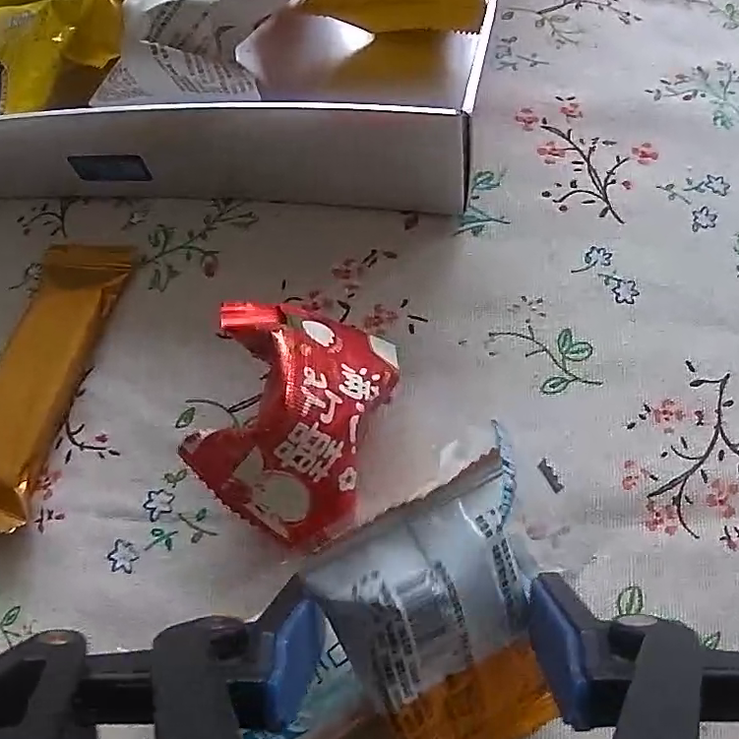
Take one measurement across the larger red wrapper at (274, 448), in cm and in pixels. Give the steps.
Real span ≈ 5.6 cm
Endpoints: (250, 523), (319, 316)
Span in the image = sqrt((319 - 250)^2 + (523 - 316)^2) = 218 px
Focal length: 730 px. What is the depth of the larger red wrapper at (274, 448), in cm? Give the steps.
Depth = focal length * real span / span in the image = 730 * 5.6 / 218 = 18.8 cm
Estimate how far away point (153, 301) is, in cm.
22.2
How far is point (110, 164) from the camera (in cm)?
22.3
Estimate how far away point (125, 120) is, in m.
0.20
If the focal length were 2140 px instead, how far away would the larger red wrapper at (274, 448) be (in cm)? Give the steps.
Depth = focal length * real span / span in the image = 2140 * 5.6 / 218 = 55.0 cm
